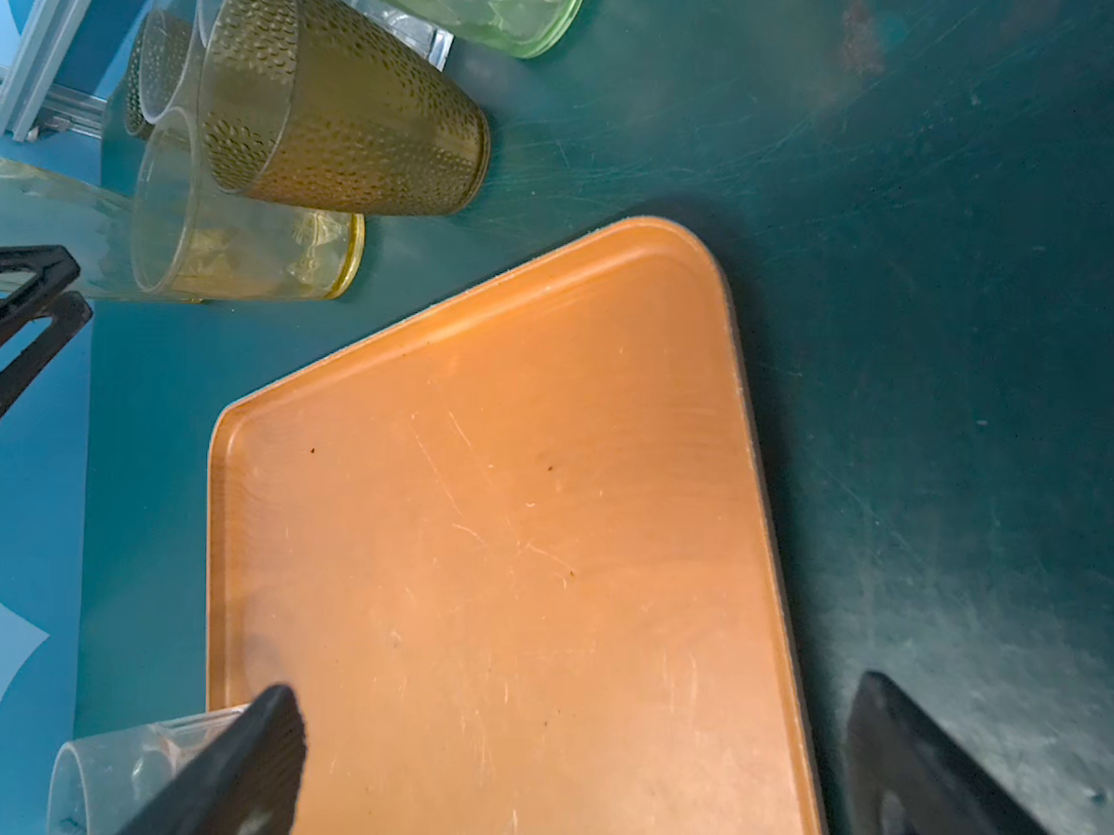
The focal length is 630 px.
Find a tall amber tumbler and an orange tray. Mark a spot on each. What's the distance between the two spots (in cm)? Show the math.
Tall amber tumbler: at (334, 123), depth ~ 21.6 cm
Orange tray: at (489, 546), depth ~ 25.5 cm
Gap across the image ~ 15.5 cm
Depth gap = 25.5 - 21.6 = 3.9 cm
Distance = sqrt(gap across the image**2 + depth gap**2) = sqrt(15.5**2 + 3.9**2) = 16.0 cm
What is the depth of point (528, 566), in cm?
24.1
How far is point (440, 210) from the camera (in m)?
0.29
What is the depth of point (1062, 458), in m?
0.14
